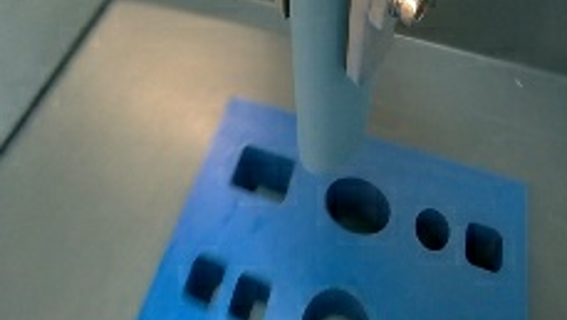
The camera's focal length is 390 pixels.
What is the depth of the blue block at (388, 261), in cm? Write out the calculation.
Actual size ~ 23.6 cm
Edges: (162, 261), (526, 261)
Size in pixels = 526 - 162 = 364 px
Distance = focal length * actual size / size in pixels = 390 * 23.6 / 364 = 25.3 cm
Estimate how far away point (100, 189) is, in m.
0.343
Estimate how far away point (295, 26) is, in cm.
13.4
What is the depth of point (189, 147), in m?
0.358
